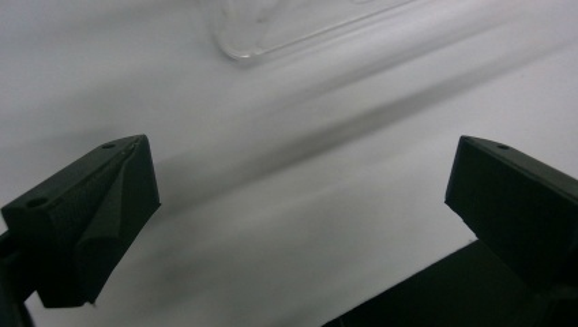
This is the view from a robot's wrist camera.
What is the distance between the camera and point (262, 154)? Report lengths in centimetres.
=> ~11.3 centimetres
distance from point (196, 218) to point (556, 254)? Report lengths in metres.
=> ~0.103 metres
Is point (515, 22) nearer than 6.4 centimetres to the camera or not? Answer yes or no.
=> no
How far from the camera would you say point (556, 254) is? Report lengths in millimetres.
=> ~61 millimetres
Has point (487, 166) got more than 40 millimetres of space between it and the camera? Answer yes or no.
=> yes
